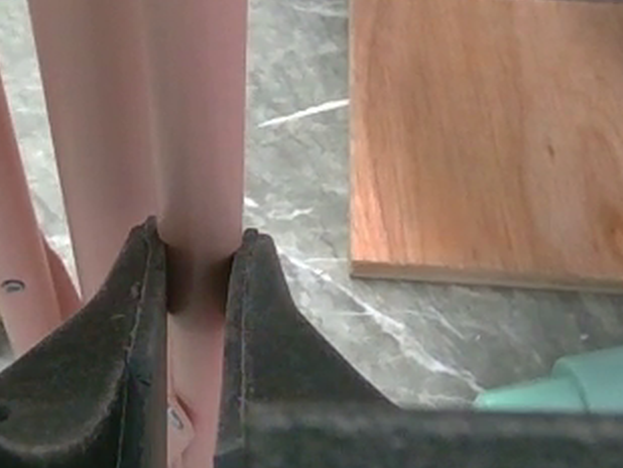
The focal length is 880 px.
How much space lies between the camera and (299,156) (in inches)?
16.17

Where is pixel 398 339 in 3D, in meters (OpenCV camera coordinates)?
(0.034, 0.042, 0.364)

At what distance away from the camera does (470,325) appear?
370 millimetres

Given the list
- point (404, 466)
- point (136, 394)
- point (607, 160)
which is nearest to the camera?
point (404, 466)

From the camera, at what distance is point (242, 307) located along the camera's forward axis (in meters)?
0.11

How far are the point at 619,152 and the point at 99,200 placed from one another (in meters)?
0.32

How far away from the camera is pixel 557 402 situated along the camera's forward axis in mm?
328

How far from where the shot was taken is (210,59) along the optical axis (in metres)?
0.10

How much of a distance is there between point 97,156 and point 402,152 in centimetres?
27.1

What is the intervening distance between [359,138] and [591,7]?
0.16m

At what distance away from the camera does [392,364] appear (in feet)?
1.18

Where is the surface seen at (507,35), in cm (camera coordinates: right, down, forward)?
(9.9, -10.2, 44.7)

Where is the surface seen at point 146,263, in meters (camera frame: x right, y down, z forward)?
(-0.023, 0.004, 0.121)

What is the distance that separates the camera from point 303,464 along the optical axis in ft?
0.11

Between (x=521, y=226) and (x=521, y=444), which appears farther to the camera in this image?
(x=521, y=226)

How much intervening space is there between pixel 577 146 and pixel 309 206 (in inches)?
5.02

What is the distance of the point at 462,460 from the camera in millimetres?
33

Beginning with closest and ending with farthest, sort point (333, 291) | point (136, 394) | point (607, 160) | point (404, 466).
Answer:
point (404, 466) → point (136, 394) → point (333, 291) → point (607, 160)

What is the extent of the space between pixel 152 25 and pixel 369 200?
11.35 inches

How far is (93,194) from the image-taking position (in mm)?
151

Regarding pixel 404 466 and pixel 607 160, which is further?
pixel 607 160

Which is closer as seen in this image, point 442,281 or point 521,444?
point 521,444

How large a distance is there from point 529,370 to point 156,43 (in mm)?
290
